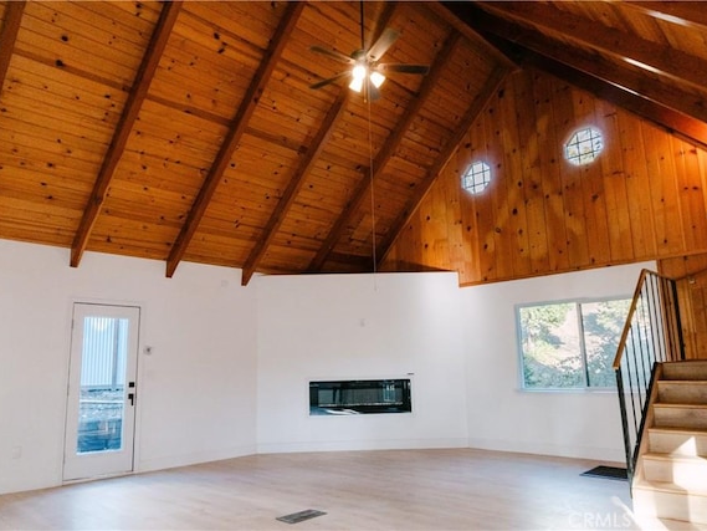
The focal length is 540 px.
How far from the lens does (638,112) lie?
21.7 feet

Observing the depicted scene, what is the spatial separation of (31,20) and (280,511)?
15.9 ft

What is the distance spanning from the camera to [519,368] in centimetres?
749

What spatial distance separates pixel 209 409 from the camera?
295 inches

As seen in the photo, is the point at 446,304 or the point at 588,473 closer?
the point at 588,473

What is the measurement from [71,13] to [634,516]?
640 centimetres

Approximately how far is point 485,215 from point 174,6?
197 inches

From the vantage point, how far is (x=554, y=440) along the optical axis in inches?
277

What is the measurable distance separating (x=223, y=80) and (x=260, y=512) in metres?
4.47

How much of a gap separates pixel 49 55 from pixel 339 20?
3.06 metres

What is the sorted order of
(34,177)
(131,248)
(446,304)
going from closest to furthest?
1. (34,177)
2. (131,248)
3. (446,304)

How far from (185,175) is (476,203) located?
13.8 ft

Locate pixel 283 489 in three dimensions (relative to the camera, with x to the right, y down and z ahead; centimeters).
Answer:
(-72, 231, 559)

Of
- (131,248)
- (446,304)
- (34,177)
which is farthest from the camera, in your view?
(446,304)

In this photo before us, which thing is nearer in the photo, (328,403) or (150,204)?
(150,204)

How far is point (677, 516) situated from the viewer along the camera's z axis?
162 inches

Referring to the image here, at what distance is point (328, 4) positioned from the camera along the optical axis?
6.02 meters

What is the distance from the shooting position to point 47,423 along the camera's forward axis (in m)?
5.98

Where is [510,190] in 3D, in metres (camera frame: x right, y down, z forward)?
(2.25, -1.07, 7.81)

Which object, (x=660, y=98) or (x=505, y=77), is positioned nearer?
(x=660, y=98)

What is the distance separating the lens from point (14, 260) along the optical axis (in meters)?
5.96

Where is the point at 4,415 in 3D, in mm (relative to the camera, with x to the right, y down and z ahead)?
(-3656, 1574, 5651)

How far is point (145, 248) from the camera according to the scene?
707cm
